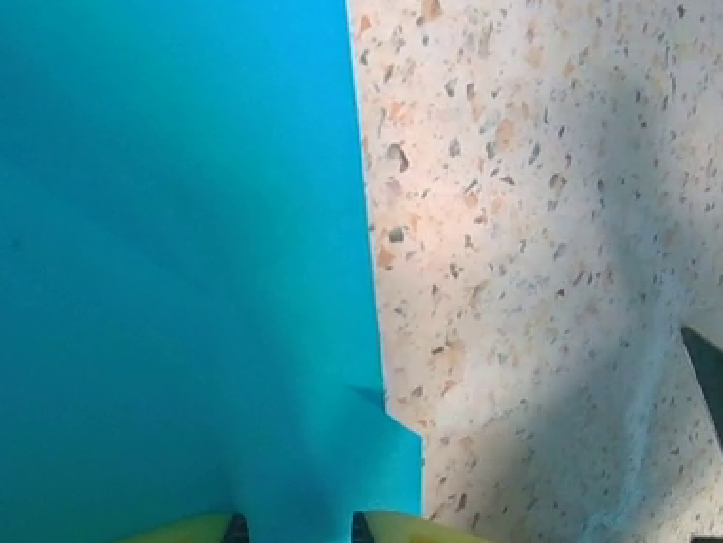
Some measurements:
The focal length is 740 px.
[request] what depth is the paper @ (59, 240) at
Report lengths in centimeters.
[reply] roughly 6.6 cm
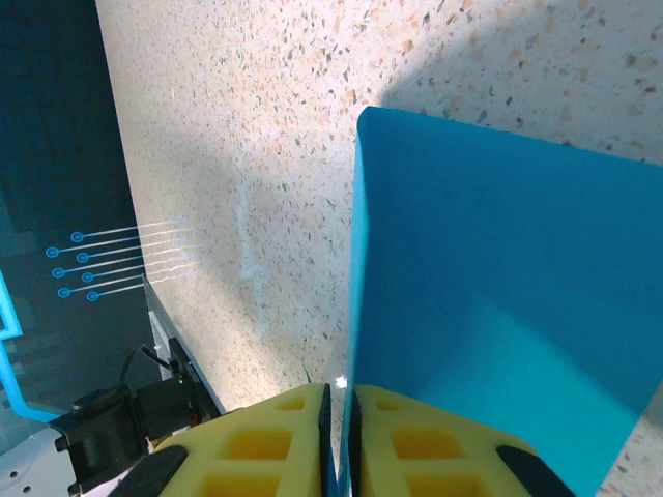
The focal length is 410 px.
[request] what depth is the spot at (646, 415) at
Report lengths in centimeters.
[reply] roughly 8.4 cm
